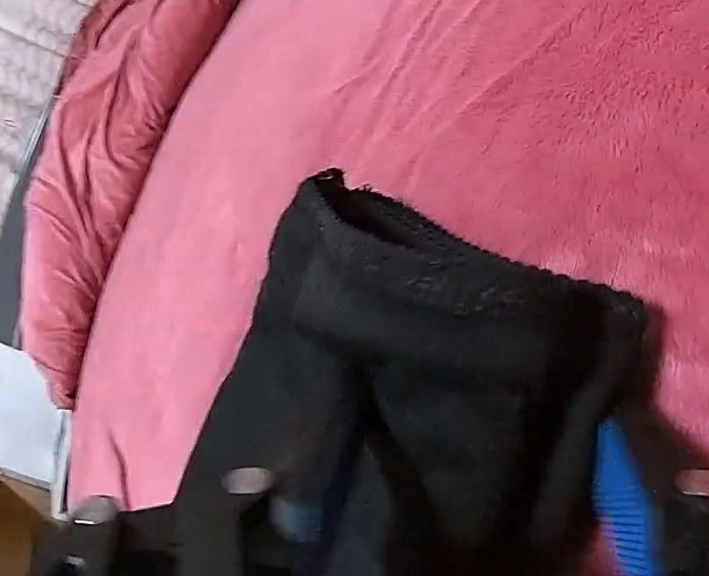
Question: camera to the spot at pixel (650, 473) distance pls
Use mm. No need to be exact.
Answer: around 73mm

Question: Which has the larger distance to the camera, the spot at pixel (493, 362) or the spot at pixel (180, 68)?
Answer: the spot at pixel (180, 68)

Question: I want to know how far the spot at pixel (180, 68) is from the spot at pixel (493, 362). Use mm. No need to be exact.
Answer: around 1109mm

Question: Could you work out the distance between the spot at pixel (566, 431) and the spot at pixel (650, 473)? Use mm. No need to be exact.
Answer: around 32mm

